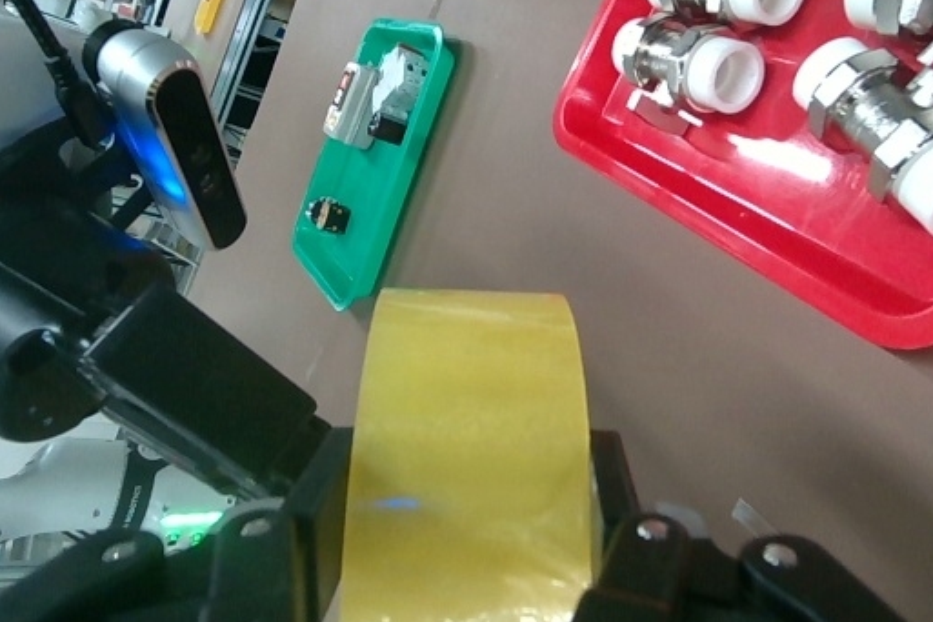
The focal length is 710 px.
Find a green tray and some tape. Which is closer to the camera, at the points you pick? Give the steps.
Green tray: pixel (368, 180), depth ≈ 87.2 cm
Tape: pixel (470, 501), depth ≈ 13.6 cm
Compare the depths: 13.6 < 87.2
Answer: tape
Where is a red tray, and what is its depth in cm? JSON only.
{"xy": [748, 180], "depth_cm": 40.5}
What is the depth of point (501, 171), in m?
0.634
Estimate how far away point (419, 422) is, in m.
0.142
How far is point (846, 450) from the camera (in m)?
0.324
